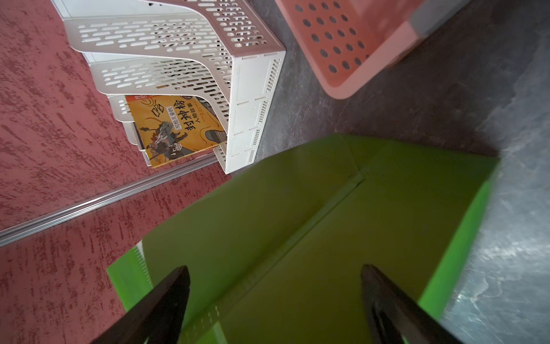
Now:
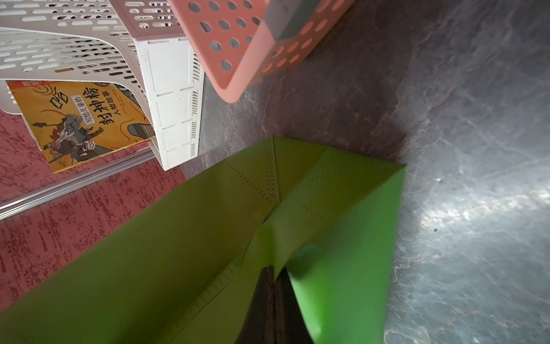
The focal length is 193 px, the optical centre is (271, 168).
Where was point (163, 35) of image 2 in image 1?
[253, 52]
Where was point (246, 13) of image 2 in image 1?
[345, 24]
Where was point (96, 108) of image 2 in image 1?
[183, 117]
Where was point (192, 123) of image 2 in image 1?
[257, 131]
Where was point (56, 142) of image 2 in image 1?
[154, 143]
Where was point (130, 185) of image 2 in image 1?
[188, 188]
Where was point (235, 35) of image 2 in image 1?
[338, 44]
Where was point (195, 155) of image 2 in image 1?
[252, 161]
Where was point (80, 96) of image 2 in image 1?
[172, 107]
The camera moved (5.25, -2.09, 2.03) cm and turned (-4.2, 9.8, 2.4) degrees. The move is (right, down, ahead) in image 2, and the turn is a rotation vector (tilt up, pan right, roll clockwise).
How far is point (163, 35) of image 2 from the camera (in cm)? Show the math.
Same point in image 1: (253, 52)
Lens distortion: small, but non-square pixels can throw off triangulation
Depth ~ 23.2 cm
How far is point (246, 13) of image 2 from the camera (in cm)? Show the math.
Same point in image 1: (345, 24)
Lens distortion: small, but non-square pixels can throw off triangulation
Depth ~ 15.7 cm
